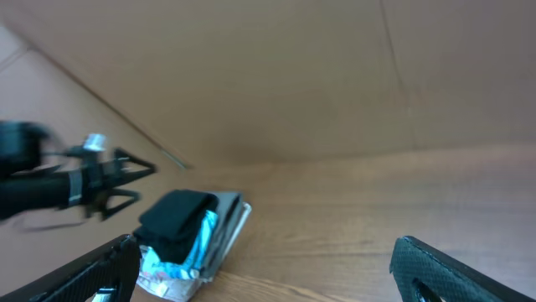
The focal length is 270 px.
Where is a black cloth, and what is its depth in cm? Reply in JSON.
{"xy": [172, 221], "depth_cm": 74.3}
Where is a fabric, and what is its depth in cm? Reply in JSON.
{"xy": [164, 269], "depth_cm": 69.0}
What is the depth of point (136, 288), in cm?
81.2
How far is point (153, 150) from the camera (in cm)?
111.2
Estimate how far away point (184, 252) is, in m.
0.68
